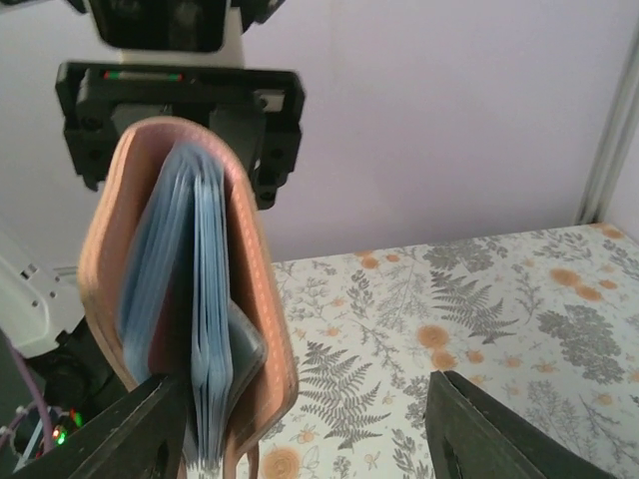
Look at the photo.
Question: What's the depth to the surface at (493, 358)?
Answer: 53.0 cm

Question: Given 30 cm, is the surface at (635, 120) nearer the camera than that?
Answer: No

Question: So how far away from us is the surface at (500, 159) in this picture?
Answer: 70.9 cm

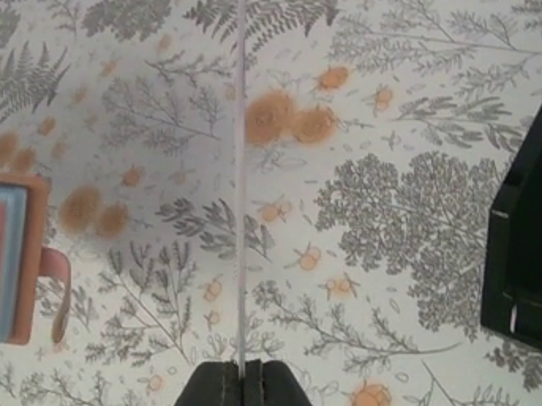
Question: What's the depth to the surface at (92, 312)?
Answer: 48.6 cm

Question: Given 30 cm, is the surface at (476, 136) nearer the camera than that?
Answer: No

Question: So how far away from us is the surface at (169, 62) in this picture?
Answer: 56.9 cm

